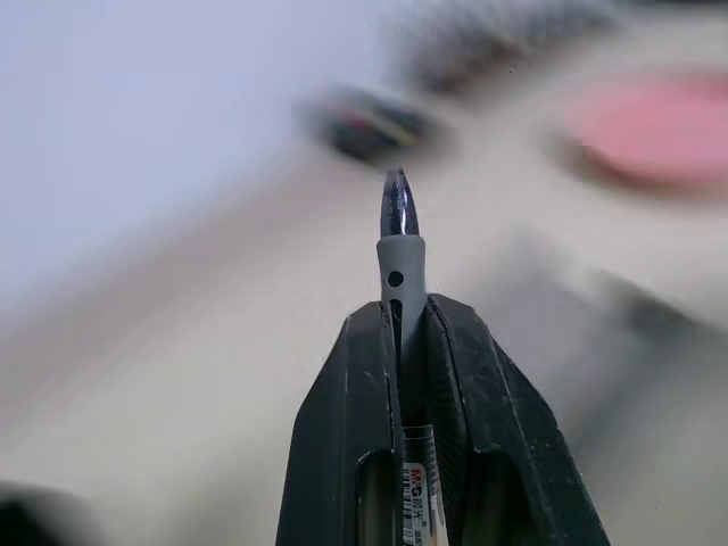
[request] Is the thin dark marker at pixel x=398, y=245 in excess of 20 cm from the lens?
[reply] No
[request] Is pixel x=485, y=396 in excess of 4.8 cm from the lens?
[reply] Yes
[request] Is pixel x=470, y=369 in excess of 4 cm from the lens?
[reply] Yes
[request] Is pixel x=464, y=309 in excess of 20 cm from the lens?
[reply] No
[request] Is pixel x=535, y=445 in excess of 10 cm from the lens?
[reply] No
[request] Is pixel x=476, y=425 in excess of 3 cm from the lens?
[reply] Yes
